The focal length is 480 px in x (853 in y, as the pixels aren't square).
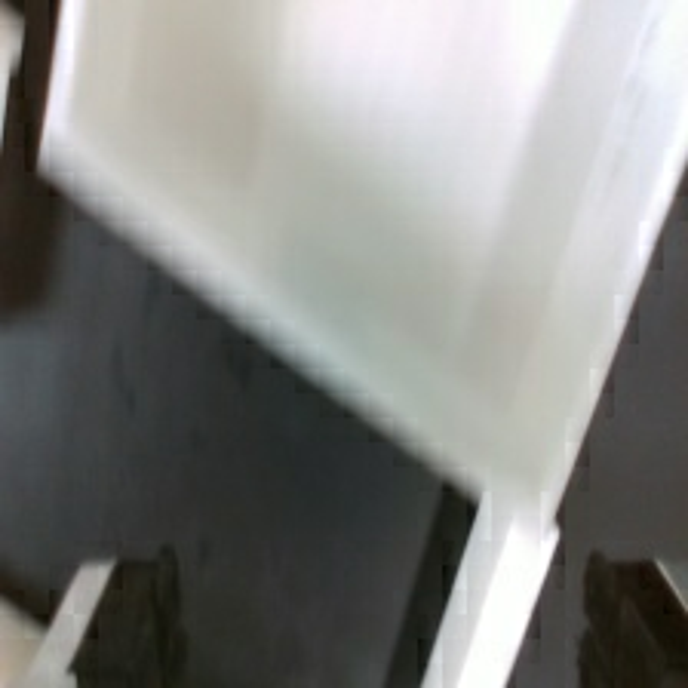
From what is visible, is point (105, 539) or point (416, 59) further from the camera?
point (105, 539)

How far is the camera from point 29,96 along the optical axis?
211 mm

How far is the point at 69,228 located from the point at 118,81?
0.150 ft

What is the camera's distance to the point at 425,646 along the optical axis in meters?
0.260

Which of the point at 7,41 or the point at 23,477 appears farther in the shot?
the point at 23,477

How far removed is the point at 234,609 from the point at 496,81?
19.4cm

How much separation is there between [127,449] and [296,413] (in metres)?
0.085

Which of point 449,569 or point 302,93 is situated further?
point 449,569

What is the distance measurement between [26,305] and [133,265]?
5.3 cm

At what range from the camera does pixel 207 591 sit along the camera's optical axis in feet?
0.836

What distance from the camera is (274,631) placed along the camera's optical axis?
259 mm

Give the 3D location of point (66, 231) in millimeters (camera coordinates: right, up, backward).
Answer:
(-129, 27, -222)

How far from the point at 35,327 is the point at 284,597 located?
0.464ft

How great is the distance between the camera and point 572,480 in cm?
24.0

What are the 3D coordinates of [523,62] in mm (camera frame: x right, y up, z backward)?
(73, 65, -204)

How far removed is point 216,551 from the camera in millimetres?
251

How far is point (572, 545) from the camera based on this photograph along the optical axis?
0.808 feet

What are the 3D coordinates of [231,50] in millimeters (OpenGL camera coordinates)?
(-49, 68, -205)

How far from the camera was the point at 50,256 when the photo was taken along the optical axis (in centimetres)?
22.4

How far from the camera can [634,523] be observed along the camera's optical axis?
24.4 cm

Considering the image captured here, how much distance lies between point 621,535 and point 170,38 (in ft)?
0.824
